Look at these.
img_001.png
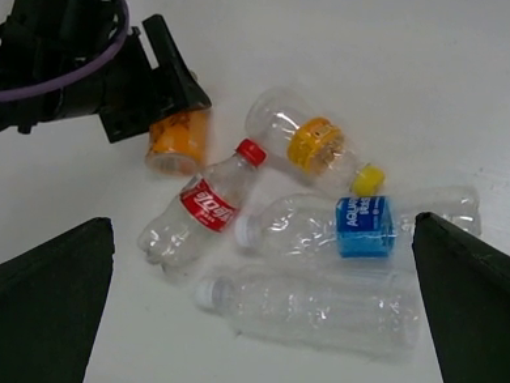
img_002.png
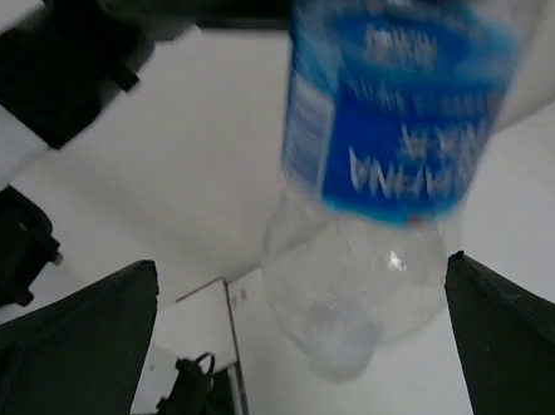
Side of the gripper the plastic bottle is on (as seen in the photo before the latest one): right
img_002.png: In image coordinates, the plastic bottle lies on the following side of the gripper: right.
